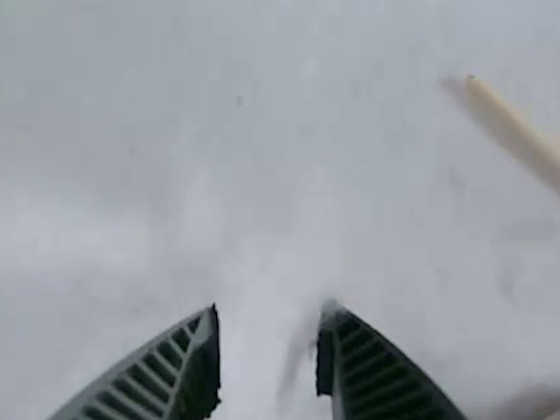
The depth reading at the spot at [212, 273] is 6.5 inches.
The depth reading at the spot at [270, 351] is 6.9 inches.
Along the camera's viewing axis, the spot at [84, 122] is 5.9 inches out.
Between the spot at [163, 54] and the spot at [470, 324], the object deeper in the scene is the spot at [470, 324].
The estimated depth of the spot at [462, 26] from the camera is 6.2 inches.
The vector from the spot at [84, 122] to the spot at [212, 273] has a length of 2.1 inches.
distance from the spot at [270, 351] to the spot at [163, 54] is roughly 3.4 inches
